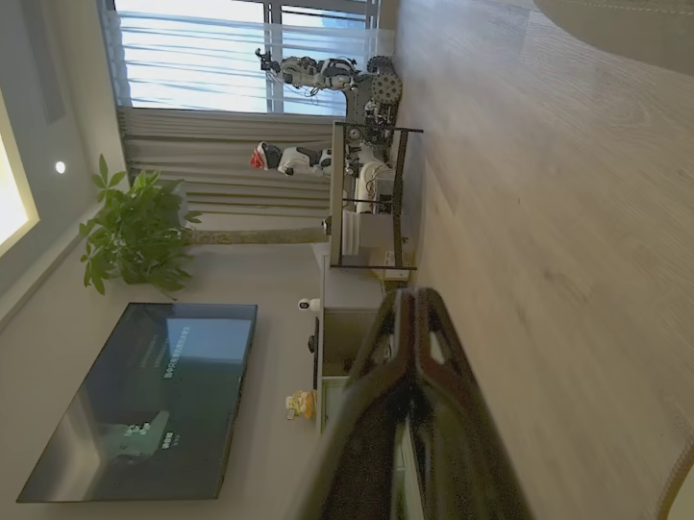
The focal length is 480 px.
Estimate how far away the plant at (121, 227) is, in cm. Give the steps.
Actual size ≈ 76.4 cm
Opposite edges: (82, 223), (189, 234)
Size in pixels = sqrt((189 - 82)^2 + (234 - 223)^2) = 108 px
Depth = focal length * actual size / size in pixels = 480 * 76.4 / 108 = 339.6 cm
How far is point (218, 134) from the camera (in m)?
3.805
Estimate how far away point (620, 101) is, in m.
0.798
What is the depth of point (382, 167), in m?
3.189
